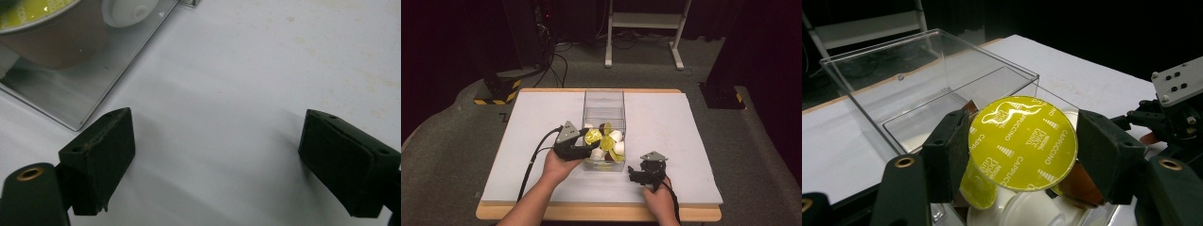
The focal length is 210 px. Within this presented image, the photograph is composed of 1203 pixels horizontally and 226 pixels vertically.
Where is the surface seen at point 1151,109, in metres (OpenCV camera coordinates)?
(0.214, -0.005, 0.293)

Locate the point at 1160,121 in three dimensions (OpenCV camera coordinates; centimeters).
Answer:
(20.6, 1.2, 26.5)

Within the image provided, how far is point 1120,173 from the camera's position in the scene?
0.07 metres

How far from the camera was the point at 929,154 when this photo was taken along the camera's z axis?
69mm

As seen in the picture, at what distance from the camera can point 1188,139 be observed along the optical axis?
220 mm

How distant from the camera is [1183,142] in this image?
8.84 inches

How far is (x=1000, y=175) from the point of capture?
0.287 ft

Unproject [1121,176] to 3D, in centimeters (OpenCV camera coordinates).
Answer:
(4.1, 2.2, 7.0)

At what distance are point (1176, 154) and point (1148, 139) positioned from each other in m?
0.09

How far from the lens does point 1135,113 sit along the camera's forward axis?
0.991ft

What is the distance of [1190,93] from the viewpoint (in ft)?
0.64

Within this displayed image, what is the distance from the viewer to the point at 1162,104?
0.688ft

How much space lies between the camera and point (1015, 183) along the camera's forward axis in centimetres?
8.6
